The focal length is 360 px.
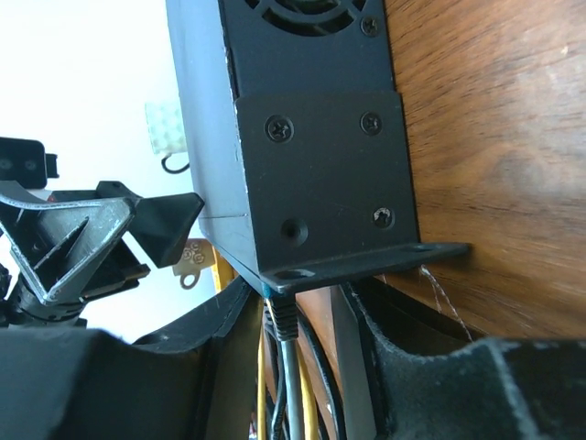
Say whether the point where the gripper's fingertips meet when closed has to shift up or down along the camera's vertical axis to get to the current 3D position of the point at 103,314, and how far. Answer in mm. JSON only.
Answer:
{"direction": "down", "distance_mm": 161}

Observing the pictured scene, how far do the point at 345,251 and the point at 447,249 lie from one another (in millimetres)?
23

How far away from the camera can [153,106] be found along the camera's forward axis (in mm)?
562

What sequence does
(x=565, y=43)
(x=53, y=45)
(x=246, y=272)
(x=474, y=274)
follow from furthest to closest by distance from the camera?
(x=53, y=45) > (x=246, y=272) > (x=474, y=274) > (x=565, y=43)

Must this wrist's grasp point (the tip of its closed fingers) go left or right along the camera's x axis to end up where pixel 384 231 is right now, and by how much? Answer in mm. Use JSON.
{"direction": "right", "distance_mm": 22}

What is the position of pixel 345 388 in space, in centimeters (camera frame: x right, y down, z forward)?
(1.3, 4.6, 10.1)

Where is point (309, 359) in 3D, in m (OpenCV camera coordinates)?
(0.006, 0.080, 0.214)

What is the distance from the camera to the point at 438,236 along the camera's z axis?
8.8 cm

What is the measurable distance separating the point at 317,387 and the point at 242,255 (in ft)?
0.445

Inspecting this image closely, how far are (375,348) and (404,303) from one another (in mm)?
45

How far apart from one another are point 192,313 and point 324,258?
0.118 ft

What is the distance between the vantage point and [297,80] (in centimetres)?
8.4

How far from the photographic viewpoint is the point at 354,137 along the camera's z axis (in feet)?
0.289

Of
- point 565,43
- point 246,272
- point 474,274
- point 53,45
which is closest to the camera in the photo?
point 565,43

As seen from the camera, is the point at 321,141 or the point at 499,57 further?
the point at 321,141

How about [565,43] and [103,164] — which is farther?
[103,164]

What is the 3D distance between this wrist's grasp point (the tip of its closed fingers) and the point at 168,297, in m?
0.678

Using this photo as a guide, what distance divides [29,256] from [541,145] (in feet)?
0.921

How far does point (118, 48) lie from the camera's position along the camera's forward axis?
2.172 ft

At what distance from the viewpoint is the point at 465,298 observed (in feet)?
0.268

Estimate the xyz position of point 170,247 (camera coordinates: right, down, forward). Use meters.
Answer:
(-0.105, 0.017, 0.290)

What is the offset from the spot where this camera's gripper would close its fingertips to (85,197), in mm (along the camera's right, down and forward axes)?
(-183, -42, 157)

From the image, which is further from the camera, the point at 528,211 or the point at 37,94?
the point at 37,94

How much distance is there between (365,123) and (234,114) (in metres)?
0.032

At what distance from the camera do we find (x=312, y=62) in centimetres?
8.5

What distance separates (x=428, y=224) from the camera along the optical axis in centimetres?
9.1

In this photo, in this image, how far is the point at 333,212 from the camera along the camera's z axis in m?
0.086
